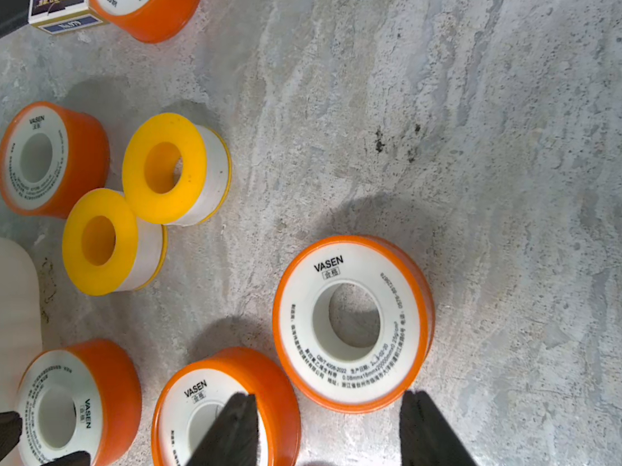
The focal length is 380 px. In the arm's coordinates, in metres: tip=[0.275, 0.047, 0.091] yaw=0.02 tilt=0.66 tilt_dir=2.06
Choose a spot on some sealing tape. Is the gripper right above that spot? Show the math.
Sealing tape: pixel (352, 380)
Spot straight below the gripper: (373, 349)
Gap right in the image ≈ -0.009 m
Gap up in the image ≈ -0.012 m
Image right, in the arm's axes = (cos(yaw), sin(yaw)) = (cos(0.02), sin(0.02)) = (1.000, 0.020)
Image up, in the arm's axes = (-sin(yaw), cos(yaw)) = (-0.020, 1.000)
Move = gap right * image right + gap up * image up = -0.009 * (1.000, 0.020) + (-0.012) * (-0.020, 1.000) = (-0.009, -0.012) m
Target = tip + move = (0.275, 0.047) + (-0.009, -0.012) = (0.266, 0.035) m
Length of the move = sqrt((-0.009)^2 + (-0.012)^2) = 0.015 m
Lined up (within 0.02 m)? 0.015 < 0.02, so yes
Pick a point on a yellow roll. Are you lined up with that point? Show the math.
Yellow roll: pixel (113, 247)
Spot straight below the gripper: (373, 349)
Gap right in the image ≈ -0.162 m
Gap up in the image ≈ 0.036 m
Image right, in the arm's axes = (cos(yaw), sin(yaw)) = (cos(0.02), sin(0.02)) = (1.000, 0.020)
Image up, in the arm's axes = (-sin(yaw), cos(yaw)) = (-0.020, 1.000)
Move = gap right * image right + gap up * image up = -0.162 * (1.000, 0.020) + 0.036 * (-0.020, 1.000) = (-0.163, 0.033) m
Target = tip + move = (0.275, 0.047) + (-0.163, 0.033) = (0.112, 0.080) m
Length of the move = sqrt((-0.163)^2 + 0.033^2) = 0.166 m
Lined up (within 0.02 m)? 0.166 >= 0.02, so no
